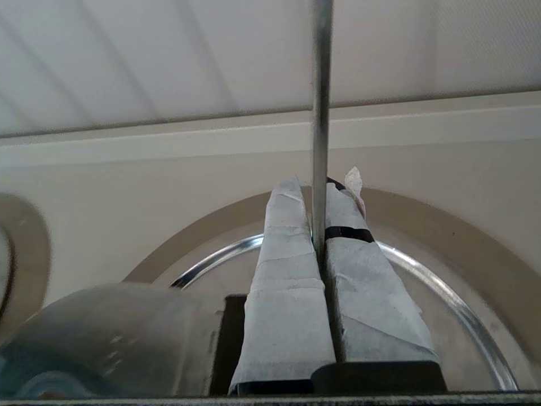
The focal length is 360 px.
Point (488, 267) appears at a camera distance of 207 mm.
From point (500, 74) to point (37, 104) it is 396 mm.
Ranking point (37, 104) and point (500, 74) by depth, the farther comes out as point (37, 104).
